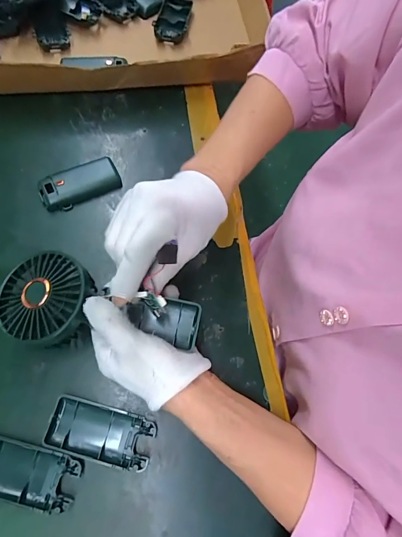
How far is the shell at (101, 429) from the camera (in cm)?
30.2
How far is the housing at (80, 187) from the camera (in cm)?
39.9
